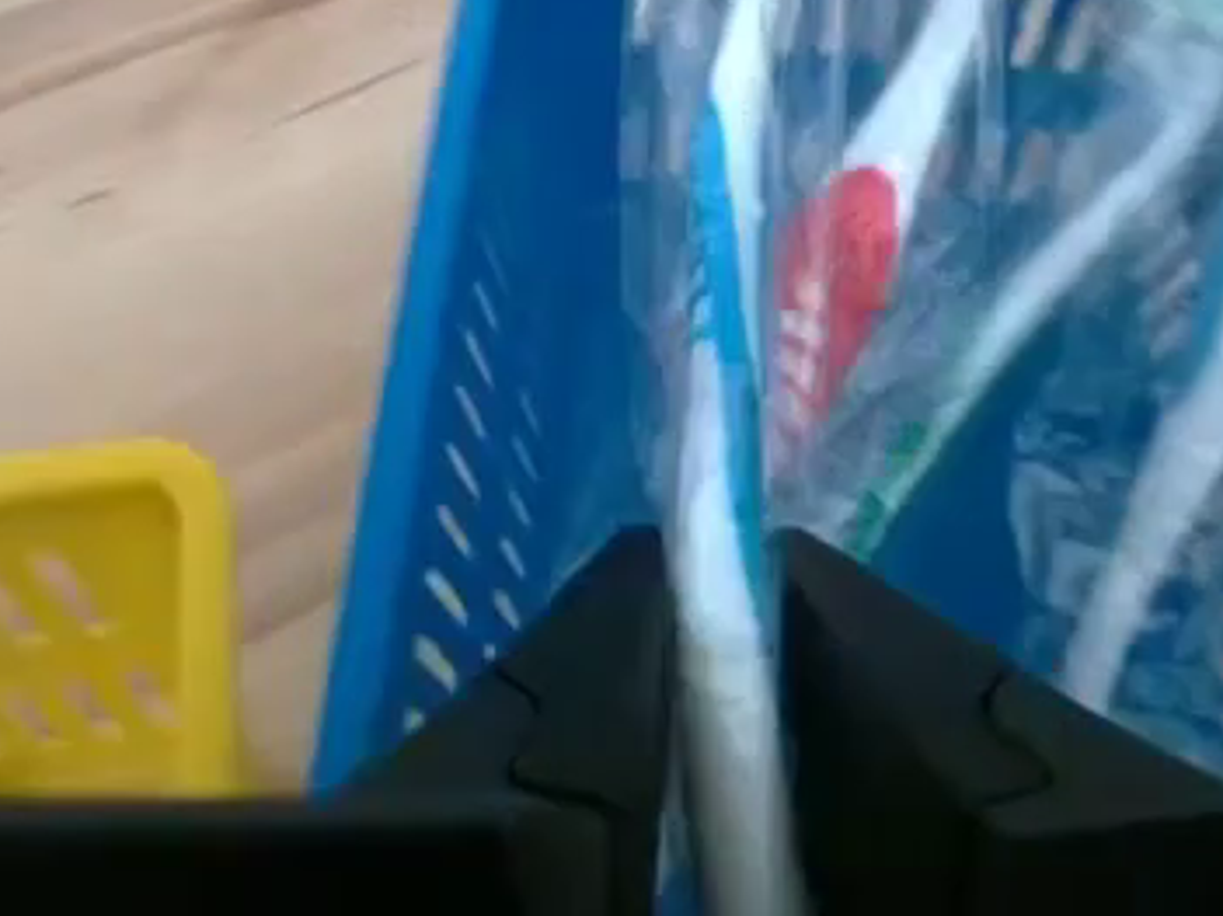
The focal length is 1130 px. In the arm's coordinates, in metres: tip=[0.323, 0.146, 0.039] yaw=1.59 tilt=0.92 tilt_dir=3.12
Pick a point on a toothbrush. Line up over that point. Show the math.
Toothbrush: pixel (719, 506)
Where the gripper would land: (720, 587)
Offset right in the image: about -0.003 m
Offset up in the image: about -0.002 m
Image right, in the arm's axes = (cos(yaw), sin(yaw)) = (cos(1.59), sin(1.59)) = (-0.019, 1.000)
Image up, in the arm's axes = (-sin(yaw), cos(yaw)) = (-1.000, -0.019)
Move = offset right * image right + offset up * image up = -0.003 * (-0.019, 1.000) + (-0.002) * (-1.000, -0.019) = (0.002, -0.003) m
Goal = tip + move = (0.323, 0.146) + (0.002, -0.003) = (0.325, 0.143) m
Length of the move = sqrt(0.002^2 + (-0.003)^2) = 0.004 m
Lined up before moving (within 0.02 m)? 0.004 < 0.02, so yes
